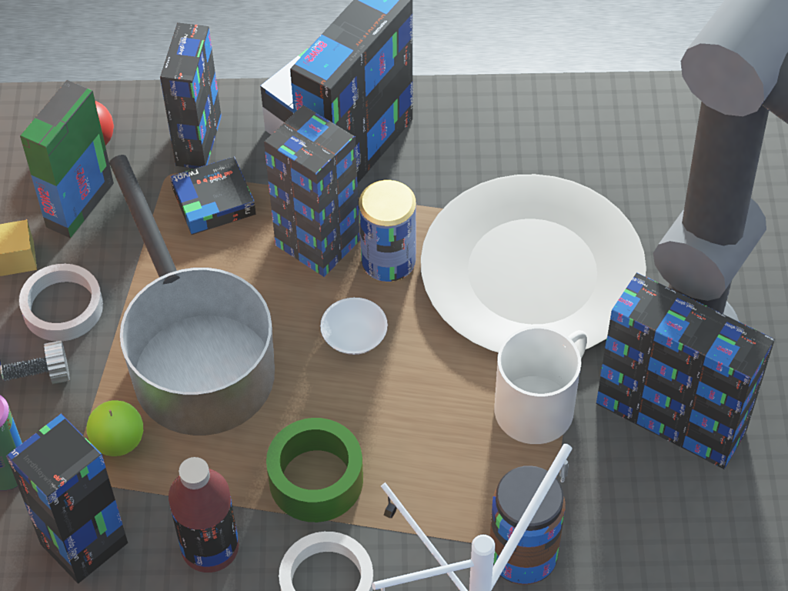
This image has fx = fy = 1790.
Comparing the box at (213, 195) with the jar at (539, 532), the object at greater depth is the box.
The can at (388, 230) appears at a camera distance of two hundred six centimetres.
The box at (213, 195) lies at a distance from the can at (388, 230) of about twenty-six centimetres.
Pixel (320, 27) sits three hundred thirty-six centimetres from the camera.
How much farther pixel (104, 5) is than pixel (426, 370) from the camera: one hundred thirty-one centimetres.
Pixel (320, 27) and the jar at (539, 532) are one hundred seventy-two centimetres apart.
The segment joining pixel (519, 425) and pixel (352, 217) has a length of thirty-three centimetres.
